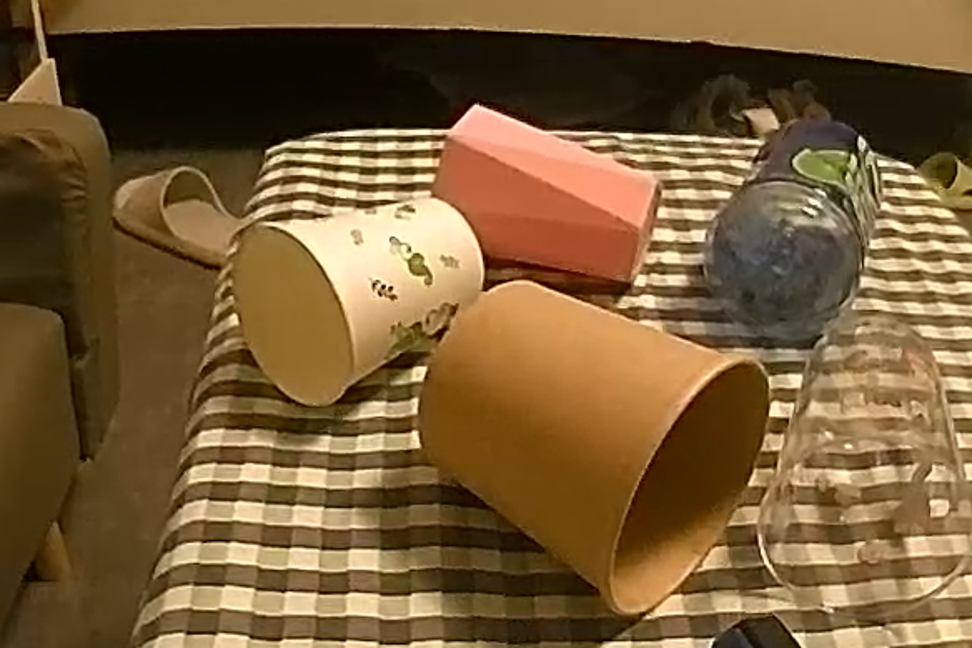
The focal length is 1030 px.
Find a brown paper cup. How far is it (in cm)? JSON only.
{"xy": [618, 437], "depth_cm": 28.1}
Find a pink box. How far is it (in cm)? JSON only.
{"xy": [543, 204], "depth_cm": 44.6}
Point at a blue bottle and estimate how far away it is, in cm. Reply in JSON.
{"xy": [784, 249], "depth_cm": 40.9}
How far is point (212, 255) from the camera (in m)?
1.40
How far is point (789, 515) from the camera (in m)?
0.35
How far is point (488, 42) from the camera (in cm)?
179.8
